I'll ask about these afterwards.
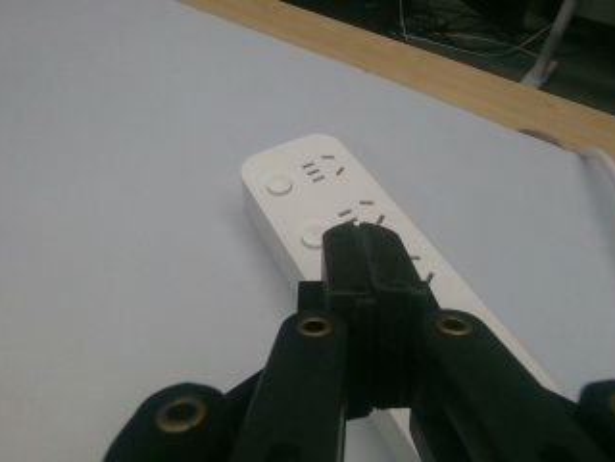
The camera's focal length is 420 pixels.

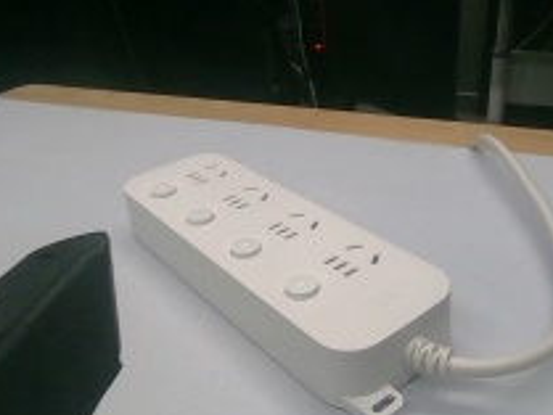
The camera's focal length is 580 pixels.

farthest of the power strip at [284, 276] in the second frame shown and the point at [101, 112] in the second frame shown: the point at [101, 112] in the second frame shown
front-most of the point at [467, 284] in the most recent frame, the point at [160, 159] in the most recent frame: the point at [467, 284] in the most recent frame
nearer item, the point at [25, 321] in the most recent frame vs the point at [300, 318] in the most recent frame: the point at [25, 321] in the most recent frame
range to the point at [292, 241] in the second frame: 0.27 metres
